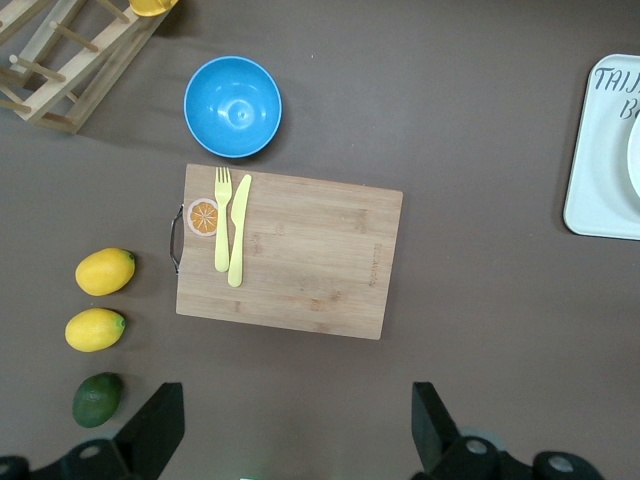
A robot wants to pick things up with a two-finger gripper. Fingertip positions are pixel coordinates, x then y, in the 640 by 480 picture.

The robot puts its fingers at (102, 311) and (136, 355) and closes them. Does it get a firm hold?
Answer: No

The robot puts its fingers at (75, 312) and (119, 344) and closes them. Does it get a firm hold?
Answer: Yes

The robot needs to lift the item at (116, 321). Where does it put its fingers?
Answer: [[81, 305], [114, 350]]

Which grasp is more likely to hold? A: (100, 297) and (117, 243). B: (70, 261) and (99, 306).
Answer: A

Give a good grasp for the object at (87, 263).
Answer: [[97, 244], [120, 295]]

